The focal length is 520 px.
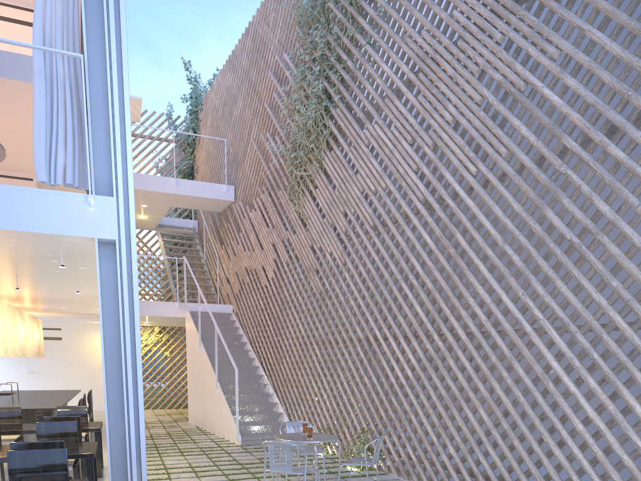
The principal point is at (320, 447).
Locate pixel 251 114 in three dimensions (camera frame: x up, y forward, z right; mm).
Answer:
(3479, 5378, -716)

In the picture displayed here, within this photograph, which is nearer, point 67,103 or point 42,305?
point 67,103

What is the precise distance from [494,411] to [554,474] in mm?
454

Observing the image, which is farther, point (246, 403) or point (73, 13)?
point (246, 403)

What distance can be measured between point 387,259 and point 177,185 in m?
3.54

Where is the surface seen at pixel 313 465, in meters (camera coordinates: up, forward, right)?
(-0.12, 3.35, -0.05)

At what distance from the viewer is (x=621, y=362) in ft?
6.62

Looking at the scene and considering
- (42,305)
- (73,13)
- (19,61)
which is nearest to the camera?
(73,13)

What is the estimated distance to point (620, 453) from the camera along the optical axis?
80.6 inches

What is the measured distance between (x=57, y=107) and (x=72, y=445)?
1.44 metres

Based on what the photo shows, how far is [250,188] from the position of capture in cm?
554

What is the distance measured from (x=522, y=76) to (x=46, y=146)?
210 centimetres

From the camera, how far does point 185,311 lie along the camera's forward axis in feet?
19.1

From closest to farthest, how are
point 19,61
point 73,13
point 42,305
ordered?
point 73,13
point 19,61
point 42,305

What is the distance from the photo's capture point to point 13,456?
183 centimetres

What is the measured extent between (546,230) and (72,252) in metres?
2.18

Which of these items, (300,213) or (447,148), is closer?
(447,148)

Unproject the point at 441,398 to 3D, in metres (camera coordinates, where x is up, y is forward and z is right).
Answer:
(0.29, 3.06, 0.72)

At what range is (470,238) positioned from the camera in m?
2.76

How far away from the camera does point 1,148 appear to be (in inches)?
95.5

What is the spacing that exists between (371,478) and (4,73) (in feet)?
11.8

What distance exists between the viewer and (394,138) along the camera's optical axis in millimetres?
3194

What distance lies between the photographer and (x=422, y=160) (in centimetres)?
308
